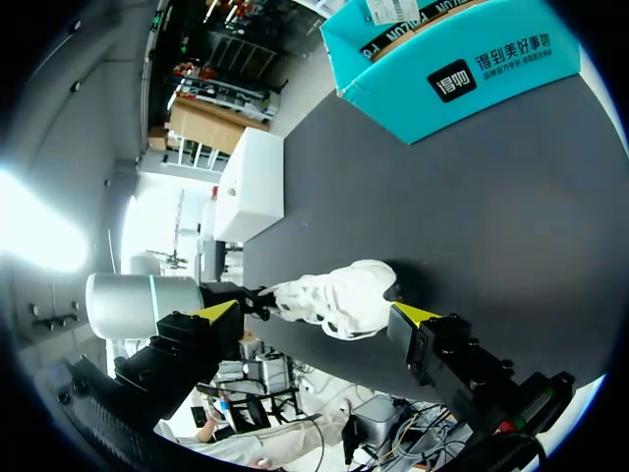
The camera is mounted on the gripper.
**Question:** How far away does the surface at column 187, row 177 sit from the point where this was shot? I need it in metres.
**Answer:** 4.26m.

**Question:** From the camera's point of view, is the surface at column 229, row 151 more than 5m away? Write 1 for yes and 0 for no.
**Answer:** 0

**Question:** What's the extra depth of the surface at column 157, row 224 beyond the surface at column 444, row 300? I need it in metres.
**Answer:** 3.45m.

